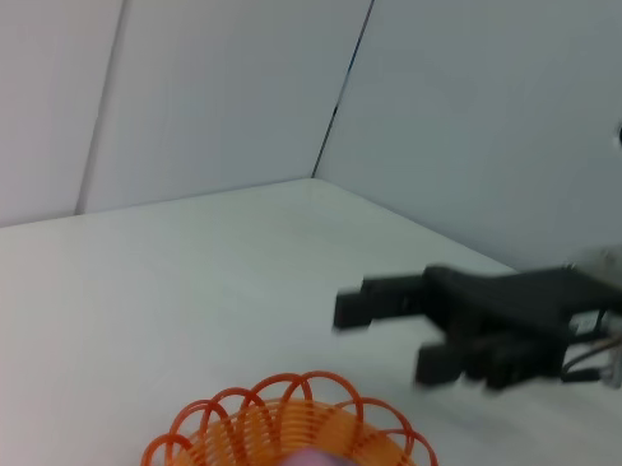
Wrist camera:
<question>what is distance of the spot at (200,35) to the camera
[mm] No need to be exact.</question>
<answer>648 mm.</answer>
<question>How far is the spot at (98,390) to the spot at (193,38), in mm? No need to be exact.</question>
<answer>330 mm.</answer>
<question>From where this photo was taken, how far away is the spot at (302,164), in mm? No need to be exact.</question>
<answer>905 mm.</answer>
<question>Which is farther from the spot the photo was taken from, the spot at (337,366) or the spot at (193,38)?</question>
<answer>The spot at (193,38).</answer>
<question>What's the camera's distance to the spot at (98,390), in mm? No need to be exact.</question>
<answer>416 mm.</answer>
<question>If I drew a straight line from the spot at (172,268) to the spot at (261,394), how long would it be, in mm? No need to be exact.</question>
<answer>160 mm.</answer>
<question>Given the spot at (172,268) and the spot at (261,394), return the one closer to the camera.</question>
<answer>The spot at (261,394).</answer>
